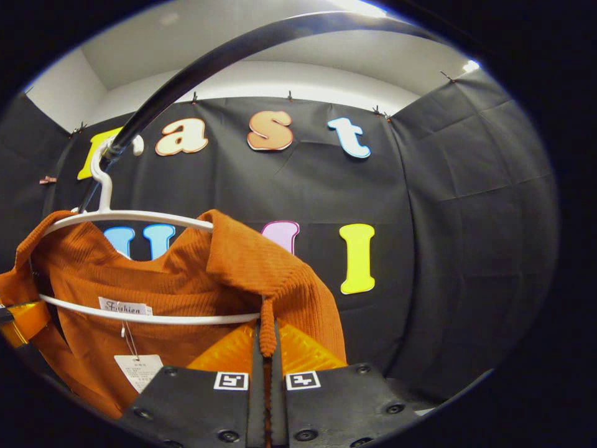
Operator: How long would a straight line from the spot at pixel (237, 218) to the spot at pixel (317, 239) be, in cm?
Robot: 30.0 cm
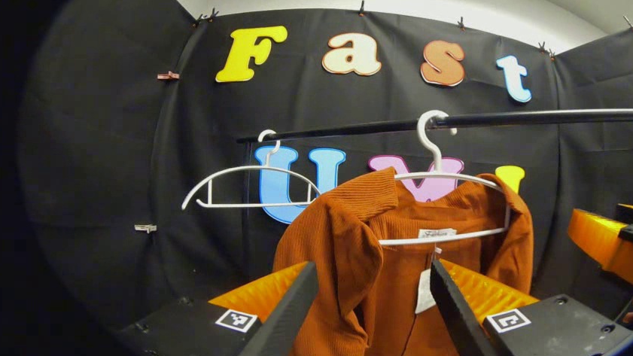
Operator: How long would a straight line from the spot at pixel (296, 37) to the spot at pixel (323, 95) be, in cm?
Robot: 35.1 cm
